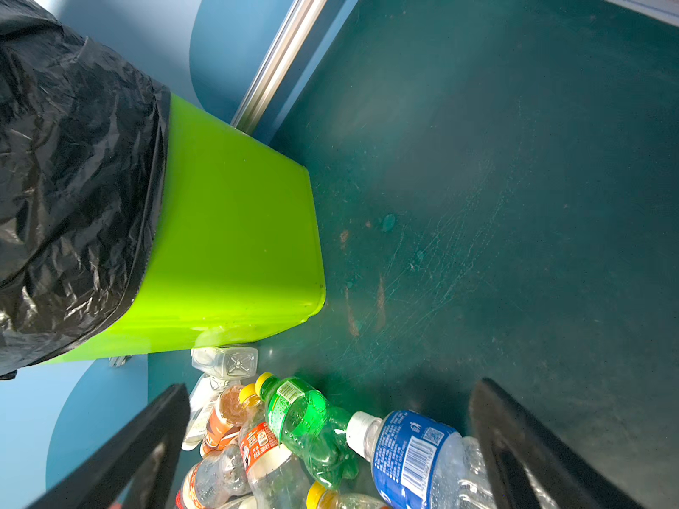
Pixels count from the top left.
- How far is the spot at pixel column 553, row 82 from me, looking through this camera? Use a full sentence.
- The z-distance from the camera to the spot at pixel column 553, row 82 is 23.8cm.
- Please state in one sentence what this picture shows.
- The picture shows several plastic bottles lying on a dark green surface beside a bright green container lined with a black plastic bag.
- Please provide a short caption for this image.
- Plastic bottles beside a lined bin
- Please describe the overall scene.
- A bright green container covered with a black plastic bag stands on a scuffed, dark green surface, with a blue wall behind it. A group of plastic bottles with various labels and caps lies near the container. Two dark, blurred gripper fingers are visible at the lower edge of the view.
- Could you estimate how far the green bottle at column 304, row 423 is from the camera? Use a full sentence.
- In this image, the depth of the green bottle at column 304, row 423 is roughly 30.3cm.
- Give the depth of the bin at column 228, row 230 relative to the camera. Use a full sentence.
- The distance between the lens and the bin at column 228, row 230 is 30.7cm.
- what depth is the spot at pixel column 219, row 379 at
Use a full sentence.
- The spot at pixel column 219, row 379 sits 43.9cm from the camera.
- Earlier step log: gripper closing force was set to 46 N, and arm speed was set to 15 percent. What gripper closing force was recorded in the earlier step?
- 46 N
